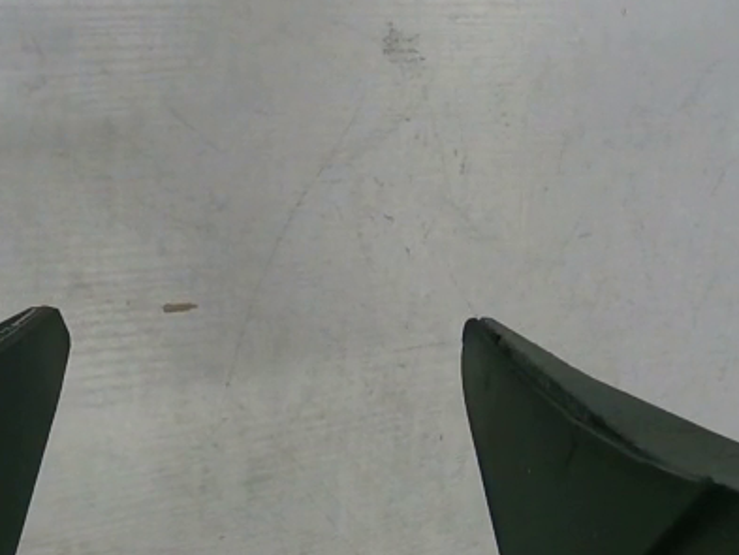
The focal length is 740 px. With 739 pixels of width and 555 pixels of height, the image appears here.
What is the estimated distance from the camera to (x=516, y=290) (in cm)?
33.8

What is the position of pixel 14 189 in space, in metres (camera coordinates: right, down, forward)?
(-0.119, -0.029, 0.235)

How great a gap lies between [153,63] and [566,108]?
0.177 m

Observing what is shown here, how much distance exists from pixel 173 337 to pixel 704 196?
0.857ft

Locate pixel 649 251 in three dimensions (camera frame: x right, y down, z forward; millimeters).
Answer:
(132, -13, 367)

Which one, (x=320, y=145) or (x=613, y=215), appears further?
(x=613, y=215)

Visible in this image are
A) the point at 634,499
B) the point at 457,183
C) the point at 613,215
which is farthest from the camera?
the point at 613,215

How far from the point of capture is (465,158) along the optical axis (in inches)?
12.14

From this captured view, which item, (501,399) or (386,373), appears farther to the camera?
(386,373)

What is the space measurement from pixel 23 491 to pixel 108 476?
0.163m

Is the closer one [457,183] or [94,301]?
[94,301]

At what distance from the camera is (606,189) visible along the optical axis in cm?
34.5

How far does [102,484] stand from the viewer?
0.909 ft

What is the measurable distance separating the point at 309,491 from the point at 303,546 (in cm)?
2.7

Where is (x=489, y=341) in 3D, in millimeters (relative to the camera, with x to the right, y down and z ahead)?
(21, 11, 136)

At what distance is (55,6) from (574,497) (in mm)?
214

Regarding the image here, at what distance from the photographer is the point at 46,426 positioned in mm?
137

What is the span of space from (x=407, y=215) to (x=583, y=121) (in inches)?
3.62

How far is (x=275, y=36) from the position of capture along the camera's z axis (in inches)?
10.23

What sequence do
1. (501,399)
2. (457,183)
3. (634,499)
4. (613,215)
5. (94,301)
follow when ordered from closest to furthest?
(634,499) → (501,399) → (94,301) → (457,183) → (613,215)

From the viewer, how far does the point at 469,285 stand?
1.071 feet

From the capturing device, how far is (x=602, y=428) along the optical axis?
9.4cm

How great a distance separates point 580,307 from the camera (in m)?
0.358
